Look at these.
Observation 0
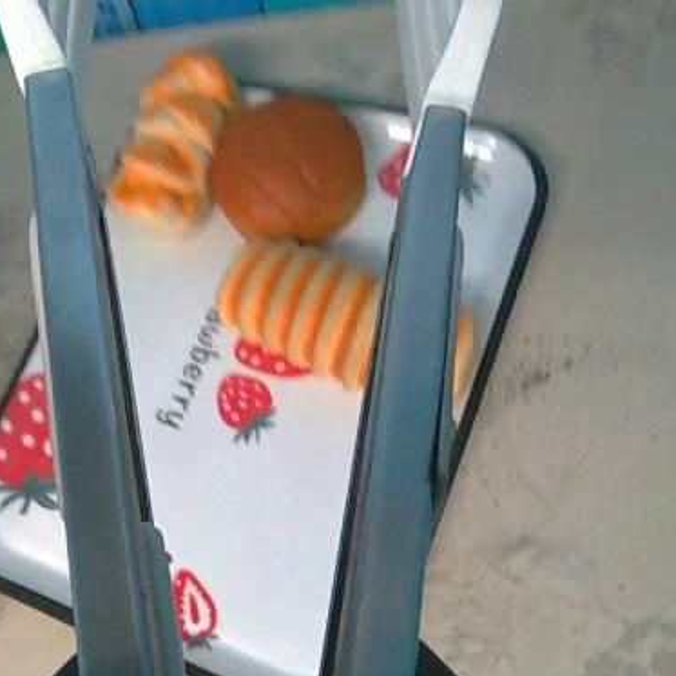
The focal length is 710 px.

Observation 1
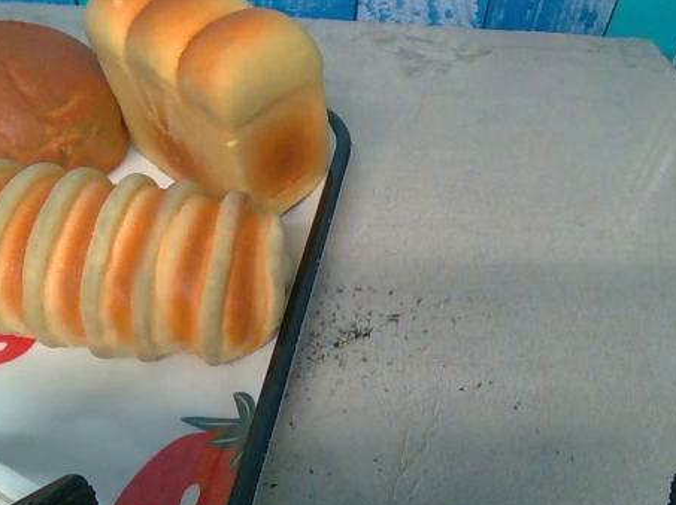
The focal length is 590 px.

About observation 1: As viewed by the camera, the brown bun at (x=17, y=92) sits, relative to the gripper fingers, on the left.
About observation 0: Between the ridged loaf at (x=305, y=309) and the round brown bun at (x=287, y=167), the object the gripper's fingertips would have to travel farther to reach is the round brown bun.
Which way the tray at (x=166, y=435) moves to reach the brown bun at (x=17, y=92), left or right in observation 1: left.
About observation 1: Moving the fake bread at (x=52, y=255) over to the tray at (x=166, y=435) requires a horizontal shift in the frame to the right.
